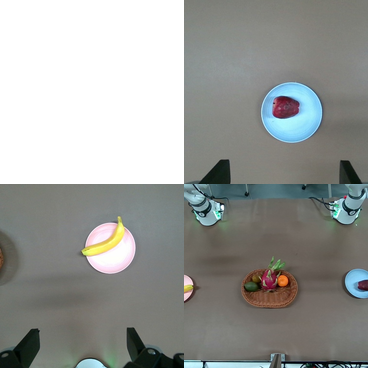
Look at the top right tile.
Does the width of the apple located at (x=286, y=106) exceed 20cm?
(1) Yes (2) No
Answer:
(2)
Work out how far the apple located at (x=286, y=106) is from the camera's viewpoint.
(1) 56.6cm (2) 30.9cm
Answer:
(1)
